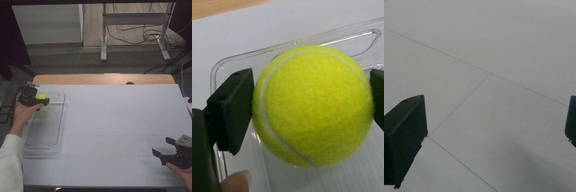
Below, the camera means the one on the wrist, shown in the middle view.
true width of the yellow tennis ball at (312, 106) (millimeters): 67
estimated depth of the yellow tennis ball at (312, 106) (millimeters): 84
